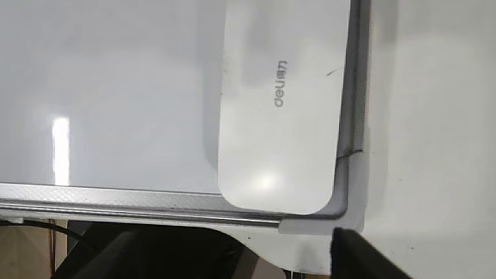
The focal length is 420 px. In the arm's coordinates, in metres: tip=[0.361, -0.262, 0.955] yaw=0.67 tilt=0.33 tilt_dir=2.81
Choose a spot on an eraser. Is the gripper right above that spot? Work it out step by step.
Eraser: at (280, 108)
Spot straight below the gripper: (267, 188)
Offset right in the image: about 0.007 m
Offset up in the image: about 0.042 m
Image right, in the arm's axes = (cos(yaw), sin(yaw)) = (cos(0.67), sin(0.67)) = (0.784, 0.621)
Image up, in the arm's axes = (-sin(yaw), cos(yaw)) = (-0.621, 0.784)
Move = offset right * image right + offset up * image up = 0.007 * (0.784, 0.621) + 0.042 * (-0.621, 0.784) = (-0.021, 0.037) m
Target = tip + move = (0.361, -0.262) + (-0.021, 0.037) = (0.340, -0.225) m
Distance to move = sqrt((-0.021)^2 + 0.037^2) = 0.043 m
Lined up (within 0.02 m)? 0.043 >= 0.02, so no
